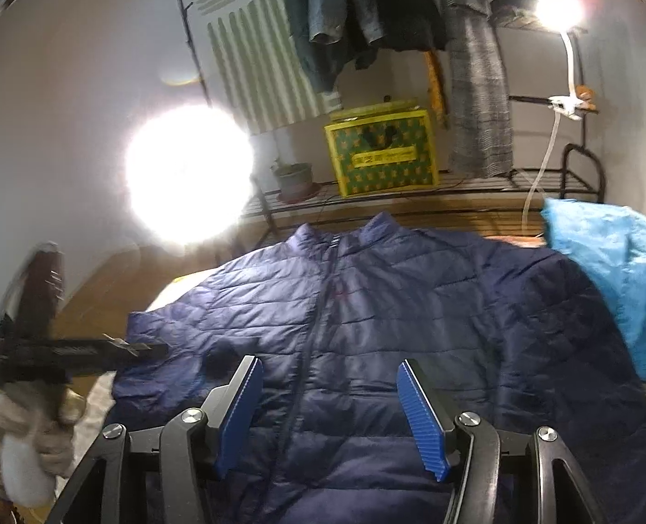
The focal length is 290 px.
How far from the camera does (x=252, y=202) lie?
1.234m

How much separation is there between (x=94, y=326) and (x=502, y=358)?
1848 mm

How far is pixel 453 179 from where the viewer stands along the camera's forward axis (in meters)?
0.875

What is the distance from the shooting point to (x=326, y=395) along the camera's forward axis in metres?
0.273

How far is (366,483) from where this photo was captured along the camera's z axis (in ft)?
0.578

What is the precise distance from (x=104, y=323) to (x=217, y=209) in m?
1.225

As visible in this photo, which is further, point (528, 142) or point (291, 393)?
point (528, 142)

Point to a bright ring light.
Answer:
[190, 174]

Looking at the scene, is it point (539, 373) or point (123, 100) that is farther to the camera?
point (123, 100)

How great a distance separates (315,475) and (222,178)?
634 millimetres

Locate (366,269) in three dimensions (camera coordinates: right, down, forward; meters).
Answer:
(0.067, 0.011, 0.436)

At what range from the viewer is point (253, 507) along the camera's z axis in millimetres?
182

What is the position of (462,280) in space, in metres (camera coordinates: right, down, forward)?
(0.185, 0.022, 0.348)

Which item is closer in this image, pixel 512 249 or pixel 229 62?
pixel 512 249

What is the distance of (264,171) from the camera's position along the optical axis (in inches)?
46.09

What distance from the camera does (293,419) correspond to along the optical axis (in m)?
0.259

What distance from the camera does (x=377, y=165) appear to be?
88.0 centimetres

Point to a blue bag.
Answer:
(625, 280)

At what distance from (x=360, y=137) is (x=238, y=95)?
482 mm

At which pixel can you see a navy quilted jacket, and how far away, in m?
(371, 317), 0.352 m

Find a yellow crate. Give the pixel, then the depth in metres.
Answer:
[380,151], 0.850 metres
